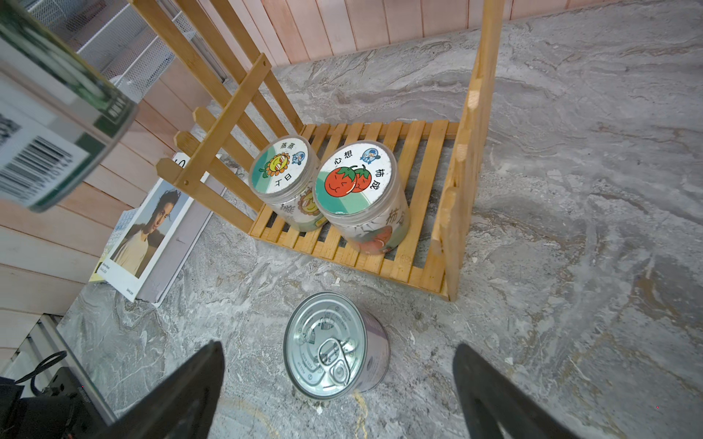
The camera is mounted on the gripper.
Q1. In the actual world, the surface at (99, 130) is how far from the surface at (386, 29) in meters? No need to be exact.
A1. 0.55 metres.

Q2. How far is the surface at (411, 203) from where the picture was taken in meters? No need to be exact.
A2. 0.29 metres.

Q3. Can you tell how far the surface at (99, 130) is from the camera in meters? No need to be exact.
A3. 0.12 metres.

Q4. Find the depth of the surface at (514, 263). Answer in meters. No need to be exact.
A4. 0.24 metres.

